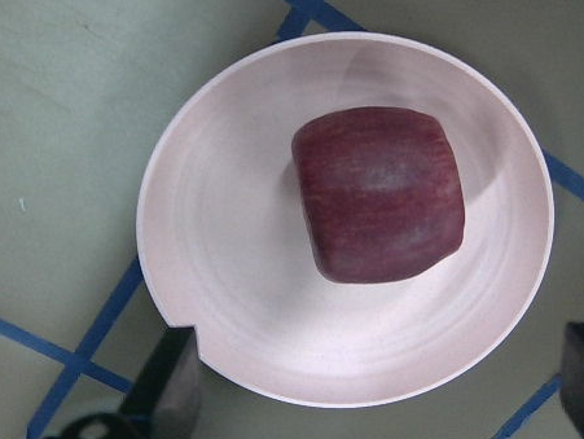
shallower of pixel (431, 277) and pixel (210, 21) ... pixel (210, 21)
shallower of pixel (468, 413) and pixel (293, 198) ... pixel (293, 198)
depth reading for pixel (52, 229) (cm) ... 32.0
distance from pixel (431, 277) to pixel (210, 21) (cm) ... 17.1
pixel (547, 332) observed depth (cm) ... 33.6
